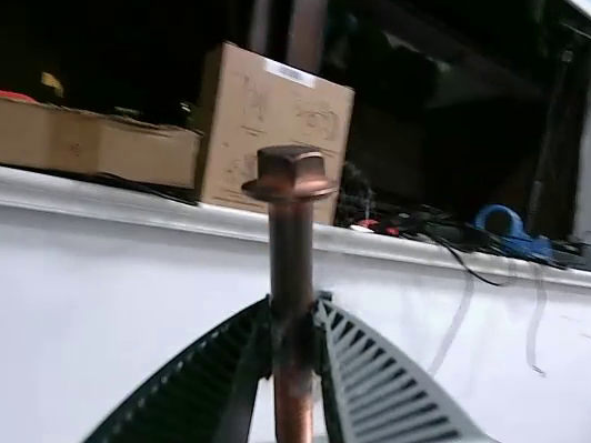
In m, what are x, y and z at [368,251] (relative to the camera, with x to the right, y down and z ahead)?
(0.089, 0.037, 0.612)

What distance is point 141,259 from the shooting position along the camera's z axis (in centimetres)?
47.9

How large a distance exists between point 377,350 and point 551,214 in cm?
109.8

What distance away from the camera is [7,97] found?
1.258 ft

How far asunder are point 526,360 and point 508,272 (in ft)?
0.63

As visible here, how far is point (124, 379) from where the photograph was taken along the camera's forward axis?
18.60 inches

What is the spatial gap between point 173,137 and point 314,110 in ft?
0.76

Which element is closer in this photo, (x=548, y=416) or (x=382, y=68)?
(x=382, y=68)

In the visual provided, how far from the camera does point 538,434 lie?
0.90m

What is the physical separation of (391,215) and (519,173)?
1.480 feet

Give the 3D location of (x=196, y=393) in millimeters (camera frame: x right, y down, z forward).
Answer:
(-19, 33, 96)

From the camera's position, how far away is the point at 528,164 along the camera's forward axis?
1.02 m

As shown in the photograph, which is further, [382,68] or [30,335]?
[382,68]

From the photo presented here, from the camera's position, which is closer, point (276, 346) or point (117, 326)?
point (276, 346)

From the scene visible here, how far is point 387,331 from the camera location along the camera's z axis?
2.206ft

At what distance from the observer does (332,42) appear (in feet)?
2.37

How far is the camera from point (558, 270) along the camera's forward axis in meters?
0.87

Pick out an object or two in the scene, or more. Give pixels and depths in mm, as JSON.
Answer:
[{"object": "upright bolt", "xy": [292, 227], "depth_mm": 118}]
